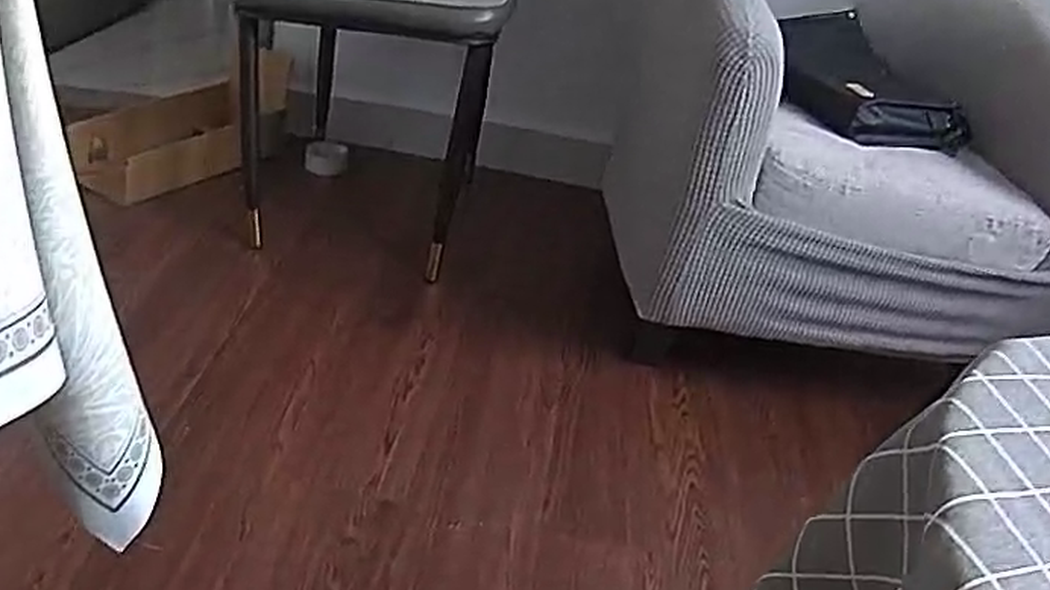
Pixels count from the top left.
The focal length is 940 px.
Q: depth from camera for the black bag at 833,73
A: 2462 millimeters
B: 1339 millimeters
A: B
